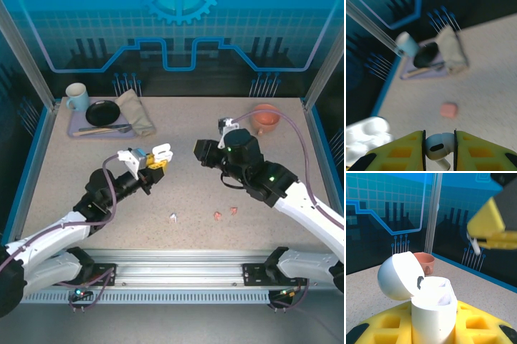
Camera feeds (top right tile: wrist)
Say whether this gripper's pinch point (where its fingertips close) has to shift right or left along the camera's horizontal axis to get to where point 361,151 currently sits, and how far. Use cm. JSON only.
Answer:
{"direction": "left", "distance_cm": 8.2}

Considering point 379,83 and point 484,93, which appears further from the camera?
point 379,83

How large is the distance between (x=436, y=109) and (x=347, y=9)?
2.098ft

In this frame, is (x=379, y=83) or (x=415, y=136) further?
(x=379, y=83)

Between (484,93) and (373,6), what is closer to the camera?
(484,93)

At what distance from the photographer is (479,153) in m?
0.069

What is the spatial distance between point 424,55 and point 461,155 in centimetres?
64.6

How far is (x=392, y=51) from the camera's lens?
88.1cm

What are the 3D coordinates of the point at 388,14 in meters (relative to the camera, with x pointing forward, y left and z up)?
(0.680, 0.206, 0.341)

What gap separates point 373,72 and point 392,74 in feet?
0.333

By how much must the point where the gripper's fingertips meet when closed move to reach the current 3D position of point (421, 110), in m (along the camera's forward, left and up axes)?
(0.449, 0.044, -0.060)

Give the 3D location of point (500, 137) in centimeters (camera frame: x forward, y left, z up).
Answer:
(33.6, -17.2, -12.8)

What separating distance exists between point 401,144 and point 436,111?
16.86 inches

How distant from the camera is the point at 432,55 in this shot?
0.646m

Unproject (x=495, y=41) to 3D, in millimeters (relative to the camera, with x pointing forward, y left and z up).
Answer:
(489, -228, 159)

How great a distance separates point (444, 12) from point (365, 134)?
0.569 meters

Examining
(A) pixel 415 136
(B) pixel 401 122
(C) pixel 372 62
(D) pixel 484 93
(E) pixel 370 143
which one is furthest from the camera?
(C) pixel 372 62

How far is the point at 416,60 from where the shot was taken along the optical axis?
2.278ft

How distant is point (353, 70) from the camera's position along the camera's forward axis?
70.3 centimetres

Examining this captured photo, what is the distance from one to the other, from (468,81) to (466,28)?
281mm

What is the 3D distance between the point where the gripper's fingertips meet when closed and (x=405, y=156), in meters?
0.028

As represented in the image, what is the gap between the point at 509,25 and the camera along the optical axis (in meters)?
0.483

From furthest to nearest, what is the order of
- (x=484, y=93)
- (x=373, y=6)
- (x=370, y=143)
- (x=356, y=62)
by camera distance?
1. (x=356, y=62)
2. (x=373, y=6)
3. (x=484, y=93)
4. (x=370, y=143)

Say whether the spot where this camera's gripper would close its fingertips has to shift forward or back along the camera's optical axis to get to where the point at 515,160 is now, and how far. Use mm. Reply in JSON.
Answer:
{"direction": "back", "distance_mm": 38}

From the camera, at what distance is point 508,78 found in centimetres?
39.5

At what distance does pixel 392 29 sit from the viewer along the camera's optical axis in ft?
2.510

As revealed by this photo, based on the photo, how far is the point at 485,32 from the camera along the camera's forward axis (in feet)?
1.761
